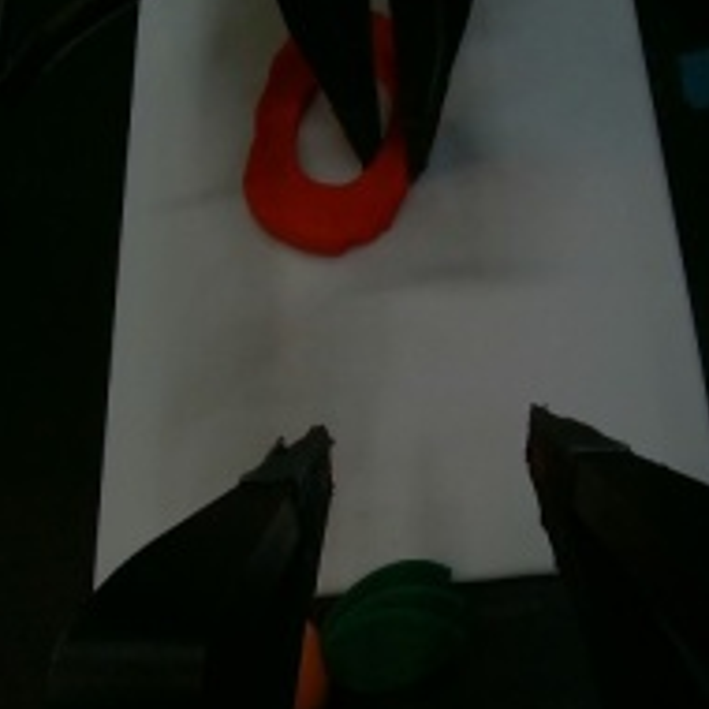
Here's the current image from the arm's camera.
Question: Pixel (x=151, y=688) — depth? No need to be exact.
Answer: Around 7 cm.

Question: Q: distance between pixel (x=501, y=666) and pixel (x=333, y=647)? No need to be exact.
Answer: Around 6 cm.

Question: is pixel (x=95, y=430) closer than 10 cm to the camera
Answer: No.

